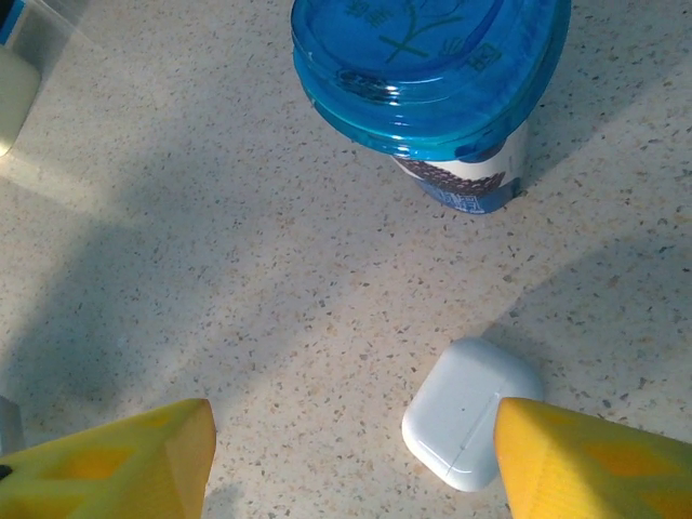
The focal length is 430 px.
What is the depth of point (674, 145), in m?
0.189
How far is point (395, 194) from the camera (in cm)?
24.4
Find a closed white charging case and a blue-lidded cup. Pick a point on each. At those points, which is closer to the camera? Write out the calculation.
Closed white charging case: pixel (460, 415), depth ≈ 17.3 cm
Blue-lidded cup: pixel (433, 76), depth ≈ 12.9 cm
Compare the depths: 12.9 < 17.3
Closer: blue-lidded cup
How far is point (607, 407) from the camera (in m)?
0.171
